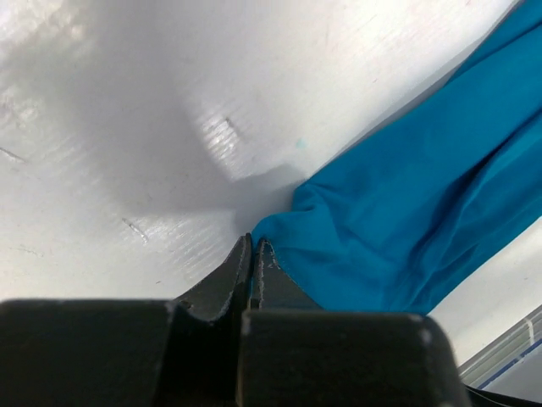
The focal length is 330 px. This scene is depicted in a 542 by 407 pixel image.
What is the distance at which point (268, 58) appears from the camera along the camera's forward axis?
0.136 m

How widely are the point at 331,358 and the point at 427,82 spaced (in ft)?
0.578

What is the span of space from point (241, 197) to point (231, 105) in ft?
0.147

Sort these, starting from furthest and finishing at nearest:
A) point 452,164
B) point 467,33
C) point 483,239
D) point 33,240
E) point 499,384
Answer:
point 499,384 > point 483,239 > point 452,164 > point 467,33 > point 33,240

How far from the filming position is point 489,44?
16.7 centimetres

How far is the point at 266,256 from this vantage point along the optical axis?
11.7 centimetres

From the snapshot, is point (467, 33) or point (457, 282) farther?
point (457, 282)

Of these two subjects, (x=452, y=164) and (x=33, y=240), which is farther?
(x=452, y=164)

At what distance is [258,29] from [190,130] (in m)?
0.048

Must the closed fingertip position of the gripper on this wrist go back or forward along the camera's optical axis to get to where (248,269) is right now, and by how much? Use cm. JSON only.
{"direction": "back", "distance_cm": 4.3}

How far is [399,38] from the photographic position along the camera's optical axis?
15.2cm

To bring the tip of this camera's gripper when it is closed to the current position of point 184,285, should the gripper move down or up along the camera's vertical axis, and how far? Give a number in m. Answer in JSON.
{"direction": "down", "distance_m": 0.025}

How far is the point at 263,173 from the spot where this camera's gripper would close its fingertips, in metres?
0.036

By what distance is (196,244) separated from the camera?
0.551ft

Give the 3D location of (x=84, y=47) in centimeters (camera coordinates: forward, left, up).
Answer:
(11.3, 6.4, 5.4)

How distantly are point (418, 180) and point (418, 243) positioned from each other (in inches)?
1.93

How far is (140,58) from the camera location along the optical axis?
0.393ft

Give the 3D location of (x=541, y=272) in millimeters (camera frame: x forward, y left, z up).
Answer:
(327, -271, -67)

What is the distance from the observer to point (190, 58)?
0.126 meters

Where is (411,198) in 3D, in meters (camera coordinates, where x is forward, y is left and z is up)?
(0.194, -0.083, 0.004)

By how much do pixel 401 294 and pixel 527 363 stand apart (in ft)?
1.169

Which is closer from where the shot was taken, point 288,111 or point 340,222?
point 288,111

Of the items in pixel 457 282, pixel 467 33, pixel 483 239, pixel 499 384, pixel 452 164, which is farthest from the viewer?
pixel 499 384

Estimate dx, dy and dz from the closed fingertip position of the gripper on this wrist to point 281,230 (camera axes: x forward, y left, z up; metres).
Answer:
(0.022, -0.012, 0.005)

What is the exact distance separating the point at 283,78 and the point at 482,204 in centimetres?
16.5

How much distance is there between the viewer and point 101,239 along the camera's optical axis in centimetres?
14.9

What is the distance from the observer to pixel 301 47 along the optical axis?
139 mm
